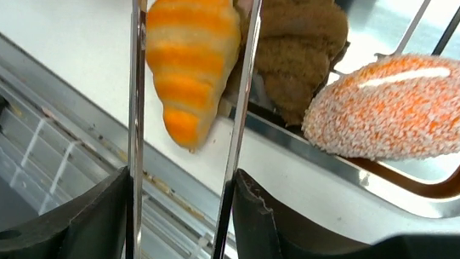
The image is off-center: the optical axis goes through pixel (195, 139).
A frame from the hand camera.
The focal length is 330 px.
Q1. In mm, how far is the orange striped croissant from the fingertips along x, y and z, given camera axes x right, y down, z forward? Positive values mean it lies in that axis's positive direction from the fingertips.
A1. [3, -85, 84]

